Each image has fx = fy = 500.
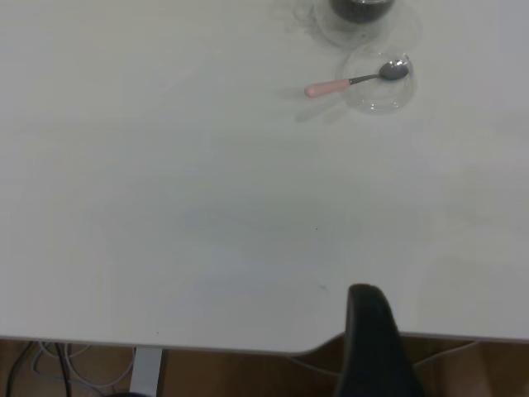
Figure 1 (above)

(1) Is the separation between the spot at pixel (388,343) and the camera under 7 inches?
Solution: Yes.
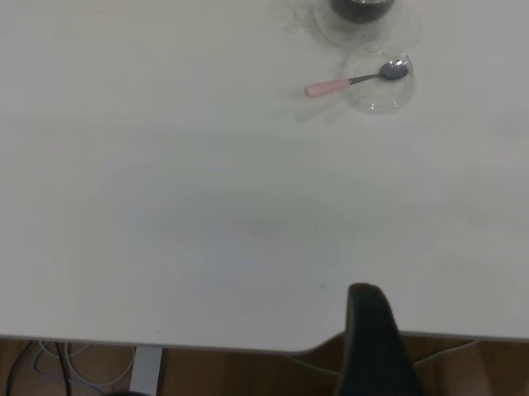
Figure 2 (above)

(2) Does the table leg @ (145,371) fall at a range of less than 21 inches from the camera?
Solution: No.
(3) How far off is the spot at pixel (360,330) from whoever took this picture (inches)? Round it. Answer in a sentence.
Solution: Along the camera's viewing axis, the spot at pixel (360,330) is 4 inches out.
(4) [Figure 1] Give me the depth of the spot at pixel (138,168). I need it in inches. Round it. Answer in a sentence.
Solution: The depth at the spot at pixel (138,168) is 20 inches.
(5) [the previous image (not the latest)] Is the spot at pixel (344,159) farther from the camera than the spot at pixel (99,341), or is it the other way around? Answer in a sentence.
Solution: From the camera's viewpoint, the farther of the spot at pixel (344,159) and the spot at pixel (99,341) is the spot at pixel (344,159).
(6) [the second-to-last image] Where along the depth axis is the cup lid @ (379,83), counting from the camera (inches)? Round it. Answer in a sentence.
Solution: By my estimate, the cup lid @ (379,83) is 22 inches from the camera.
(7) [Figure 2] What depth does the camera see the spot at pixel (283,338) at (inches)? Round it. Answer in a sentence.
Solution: The distance from the camera to the spot at pixel (283,338) is 18 inches.
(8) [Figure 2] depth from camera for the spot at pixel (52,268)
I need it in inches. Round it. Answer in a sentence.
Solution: The spot at pixel (52,268) appears at a camera distance of 18 inches.
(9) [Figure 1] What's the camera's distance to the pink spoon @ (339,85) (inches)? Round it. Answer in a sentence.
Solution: The camera sees the pink spoon @ (339,85) at a depth of 22 inches.
